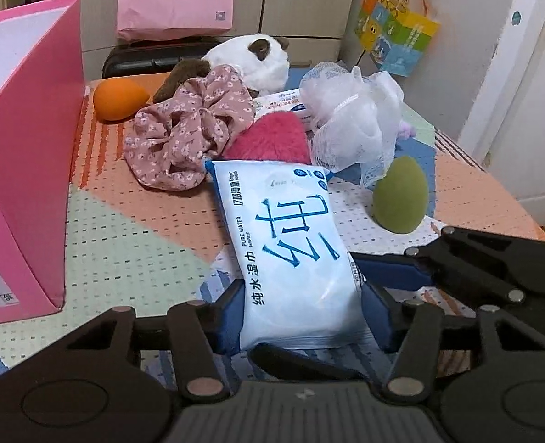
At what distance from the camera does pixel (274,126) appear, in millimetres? The depth is 233 millimetres.
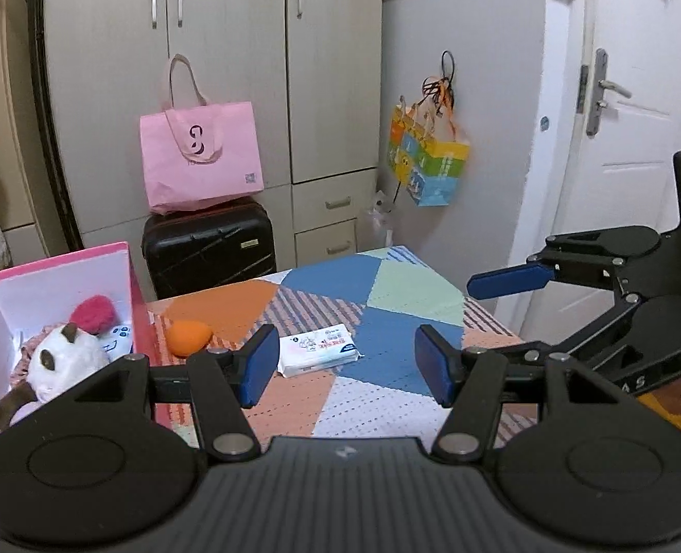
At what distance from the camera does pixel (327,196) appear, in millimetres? The depth is 1335 millimetres.
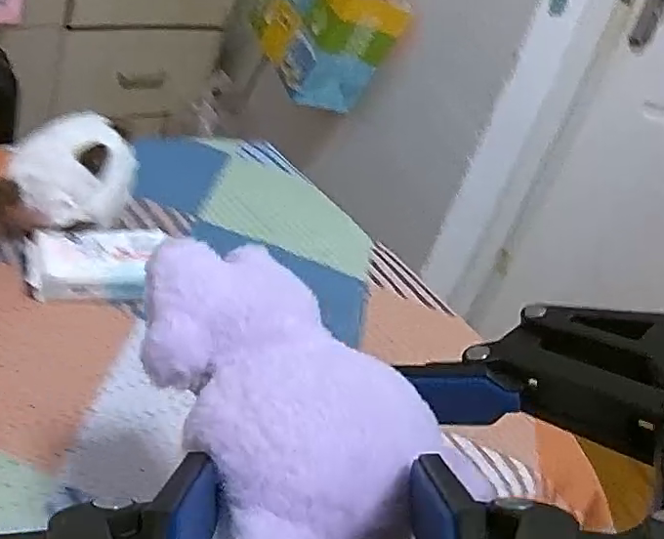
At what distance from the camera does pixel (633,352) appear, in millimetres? The depth is 193 millimetres.
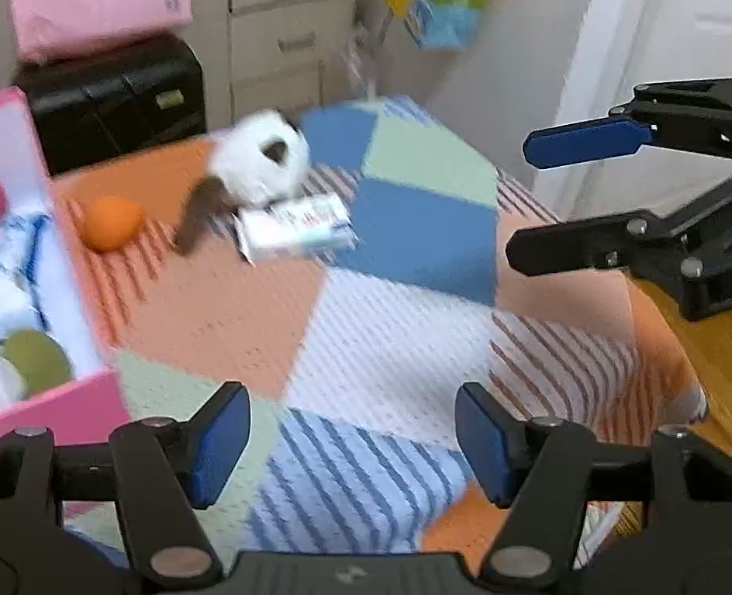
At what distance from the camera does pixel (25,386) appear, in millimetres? The depth is 281 millimetres.
